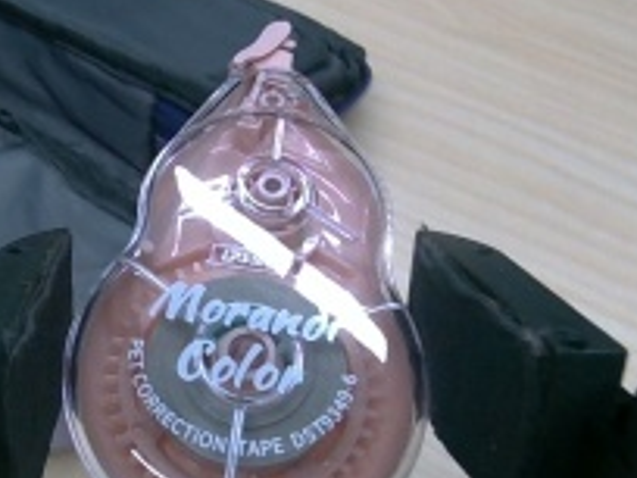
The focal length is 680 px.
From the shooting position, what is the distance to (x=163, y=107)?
0.207 m

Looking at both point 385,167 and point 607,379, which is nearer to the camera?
point 607,379

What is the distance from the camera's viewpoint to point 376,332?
84mm

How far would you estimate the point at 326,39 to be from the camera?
25.9 centimetres

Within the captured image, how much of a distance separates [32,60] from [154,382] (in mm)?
190

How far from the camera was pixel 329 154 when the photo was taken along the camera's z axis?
9.4 centimetres

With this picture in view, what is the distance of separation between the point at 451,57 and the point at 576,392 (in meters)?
0.245

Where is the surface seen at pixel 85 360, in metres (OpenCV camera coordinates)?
(-0.028, 0.015, 0.079)

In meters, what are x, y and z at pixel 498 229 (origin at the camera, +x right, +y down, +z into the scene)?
(0.060, -0.003, 0.250)

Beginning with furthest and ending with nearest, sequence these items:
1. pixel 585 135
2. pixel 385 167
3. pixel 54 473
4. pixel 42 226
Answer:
pixel 585 135
pixel 385 167
pixel 42 226
pixel 54 473

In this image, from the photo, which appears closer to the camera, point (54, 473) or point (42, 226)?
point (54, 473)

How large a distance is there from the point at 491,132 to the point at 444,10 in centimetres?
7.4

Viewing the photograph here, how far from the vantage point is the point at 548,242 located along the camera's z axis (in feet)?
0.824

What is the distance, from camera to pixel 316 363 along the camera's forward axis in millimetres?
79

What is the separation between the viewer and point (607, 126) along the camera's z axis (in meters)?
0.289

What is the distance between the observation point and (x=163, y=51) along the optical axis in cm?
21.8

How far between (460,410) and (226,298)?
3.2 centimetres

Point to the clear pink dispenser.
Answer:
(248, 342)
